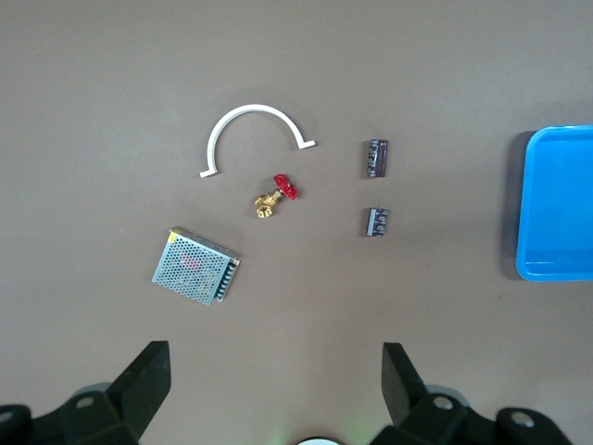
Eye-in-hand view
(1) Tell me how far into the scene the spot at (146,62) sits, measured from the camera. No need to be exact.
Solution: 592 millimeters.
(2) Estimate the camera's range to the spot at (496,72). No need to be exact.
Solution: 591 millimeters.
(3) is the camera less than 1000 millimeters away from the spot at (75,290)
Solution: Yes.
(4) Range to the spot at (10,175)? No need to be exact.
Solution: 628 millimeters.
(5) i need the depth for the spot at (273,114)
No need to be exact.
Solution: 606 millimeters.
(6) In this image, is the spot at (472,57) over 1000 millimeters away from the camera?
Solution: No.
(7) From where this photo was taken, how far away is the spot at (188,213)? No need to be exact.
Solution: 639 millimeters.
